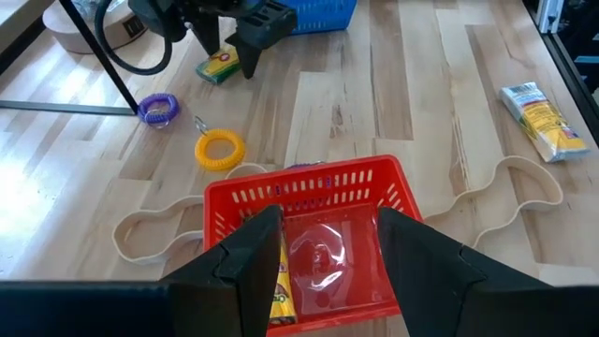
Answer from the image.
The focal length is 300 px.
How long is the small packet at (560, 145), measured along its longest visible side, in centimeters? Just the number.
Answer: 9.4
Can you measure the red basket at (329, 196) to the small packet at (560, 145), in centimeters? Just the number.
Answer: 22.4
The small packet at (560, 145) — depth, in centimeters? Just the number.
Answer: 28.2
